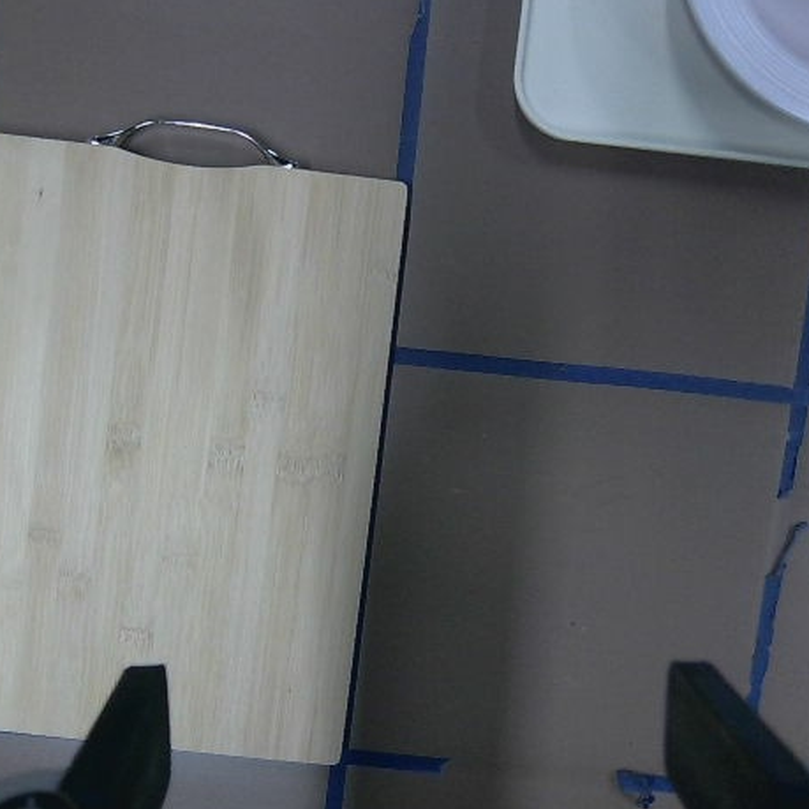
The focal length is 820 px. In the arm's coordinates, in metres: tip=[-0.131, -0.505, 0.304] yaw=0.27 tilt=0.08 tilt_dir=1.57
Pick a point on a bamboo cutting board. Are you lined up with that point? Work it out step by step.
Bamboo cutting board: at (168, 362)
Going straight down, the gripper lands at: (361, 478)
Error right in the picture: about -0.106 m
Error up in the picture: about 0.068 m
Picture right, in the arm's axes = (cos(yaw), sin(yaw)) = (cos(0.27), sin(0.27)) = (0.964, 0.267)
Picture up, in the arm's axes = (-sin(yaw), cos(yaw)) = (-0.267, 0.964)
Move = error right * picture right + error up * picture up = -0.106 * (0.964, 0.267) + 0.068 * (-0.267, 0.964) = (-0.120, 0.037) m
New position = tip + move = (-0.131, -0.505) + (-0.120, 0.037) = (-0.251, -0.468) m
Length of the move = sqrt((-0.120)^2 + 0.037^2) = 0.126 m
Lined up (within 0.02 m)? 0.126 >= 0.02, so no
